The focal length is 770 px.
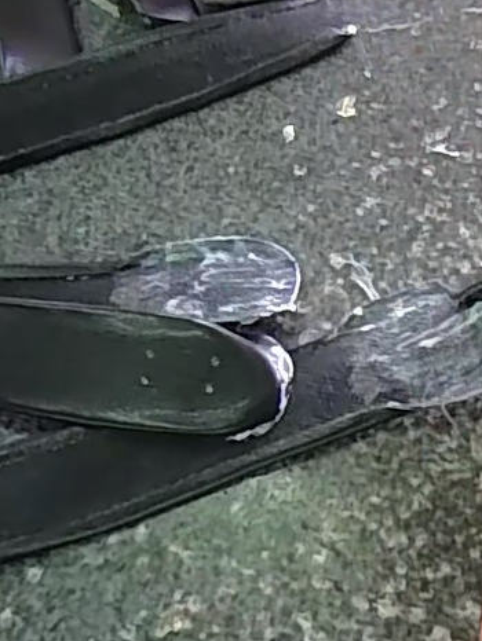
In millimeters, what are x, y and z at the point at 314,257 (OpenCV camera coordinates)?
(19, -16, 198)

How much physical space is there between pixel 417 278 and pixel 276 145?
58 mm

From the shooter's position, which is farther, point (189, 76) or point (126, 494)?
point (189, 76)

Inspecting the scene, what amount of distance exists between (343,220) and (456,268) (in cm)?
3.2

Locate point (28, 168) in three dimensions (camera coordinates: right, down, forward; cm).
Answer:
(-6.0, -4.4, 22.4)

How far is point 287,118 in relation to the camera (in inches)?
8.55

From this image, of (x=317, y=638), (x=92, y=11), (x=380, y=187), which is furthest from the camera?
(x=92, y=11)

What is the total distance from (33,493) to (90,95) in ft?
0.355

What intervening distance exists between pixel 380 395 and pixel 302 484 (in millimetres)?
26

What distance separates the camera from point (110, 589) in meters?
0.175

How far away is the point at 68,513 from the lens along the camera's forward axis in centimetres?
17.9

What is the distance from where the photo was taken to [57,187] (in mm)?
221

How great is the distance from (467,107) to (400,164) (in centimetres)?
2.7

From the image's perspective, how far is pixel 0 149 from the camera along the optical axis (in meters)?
0.221

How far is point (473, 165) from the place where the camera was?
20.0 cm

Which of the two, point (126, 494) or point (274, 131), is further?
point (274, 131)

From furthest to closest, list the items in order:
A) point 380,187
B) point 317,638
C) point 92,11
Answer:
point 92,11
point 380,187
point 317,638

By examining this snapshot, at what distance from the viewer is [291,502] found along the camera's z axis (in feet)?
0.575

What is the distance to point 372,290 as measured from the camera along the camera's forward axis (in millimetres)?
190

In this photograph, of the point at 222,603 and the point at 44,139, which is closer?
the point at 222,603

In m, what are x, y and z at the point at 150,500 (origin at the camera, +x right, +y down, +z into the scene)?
(-0.019, 0.039, 0.180)

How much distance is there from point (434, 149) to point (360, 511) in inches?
3.85

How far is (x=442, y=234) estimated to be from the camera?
194 millimetres
